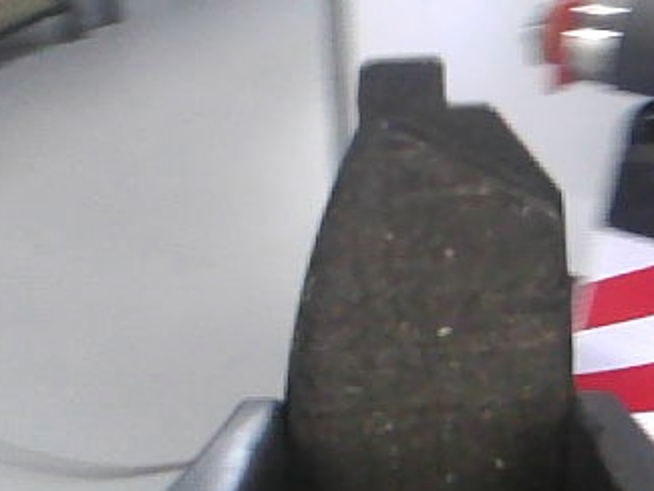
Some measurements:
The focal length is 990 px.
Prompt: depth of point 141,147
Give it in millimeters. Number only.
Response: 2426

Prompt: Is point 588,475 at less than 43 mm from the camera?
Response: no

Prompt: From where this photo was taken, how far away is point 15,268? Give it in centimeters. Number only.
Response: 203.7

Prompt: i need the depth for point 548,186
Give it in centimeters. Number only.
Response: 12.2

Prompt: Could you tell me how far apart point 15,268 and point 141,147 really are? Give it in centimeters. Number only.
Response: 50.8

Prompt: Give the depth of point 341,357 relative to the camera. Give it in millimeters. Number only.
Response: 111

